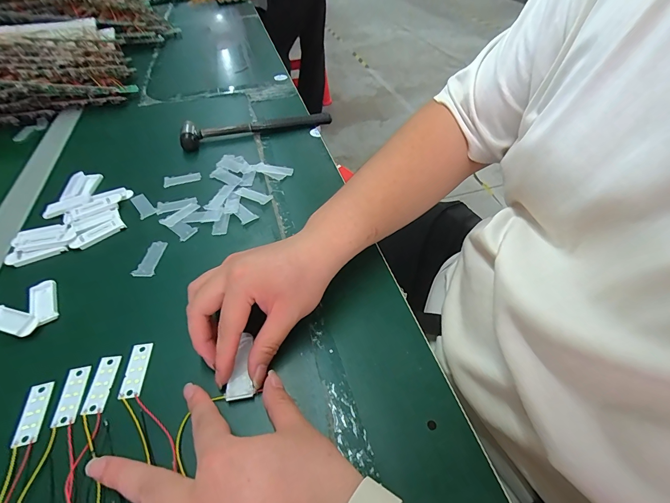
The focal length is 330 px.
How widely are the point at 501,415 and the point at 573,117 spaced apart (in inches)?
8.24

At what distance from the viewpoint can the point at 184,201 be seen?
16.84 inches

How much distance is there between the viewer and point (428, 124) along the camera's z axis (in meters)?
0.35

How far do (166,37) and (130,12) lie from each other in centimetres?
8.9

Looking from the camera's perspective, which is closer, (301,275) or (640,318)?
(640,318)

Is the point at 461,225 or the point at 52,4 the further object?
the point at 52,4

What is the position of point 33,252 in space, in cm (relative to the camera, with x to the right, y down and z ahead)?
(-32.7, 0.1, 36.2)

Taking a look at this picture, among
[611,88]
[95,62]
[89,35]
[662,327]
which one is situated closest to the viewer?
[662,327]

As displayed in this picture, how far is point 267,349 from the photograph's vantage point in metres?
0.26

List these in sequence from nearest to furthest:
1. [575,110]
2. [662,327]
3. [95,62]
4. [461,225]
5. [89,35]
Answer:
[662,327] → [575,110] → [461,225] → [95,62] → [89,35]

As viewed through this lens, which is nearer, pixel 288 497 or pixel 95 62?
pixel 288 497

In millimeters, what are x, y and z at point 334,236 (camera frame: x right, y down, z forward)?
(-1, -13, 286)

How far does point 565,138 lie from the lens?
225mm

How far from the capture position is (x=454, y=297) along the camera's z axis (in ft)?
1.05

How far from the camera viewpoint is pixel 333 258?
0.28 meters

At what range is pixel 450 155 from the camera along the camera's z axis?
1.149 ft

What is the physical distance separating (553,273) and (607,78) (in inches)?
4.74

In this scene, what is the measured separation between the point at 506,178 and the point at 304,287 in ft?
0.69

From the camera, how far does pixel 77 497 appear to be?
0.21 metres

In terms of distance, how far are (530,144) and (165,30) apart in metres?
1.04

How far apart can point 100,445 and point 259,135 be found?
1.467 feet

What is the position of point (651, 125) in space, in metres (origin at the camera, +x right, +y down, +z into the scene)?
(0.163, -0.065, 0.172)

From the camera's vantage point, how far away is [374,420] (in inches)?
9.73
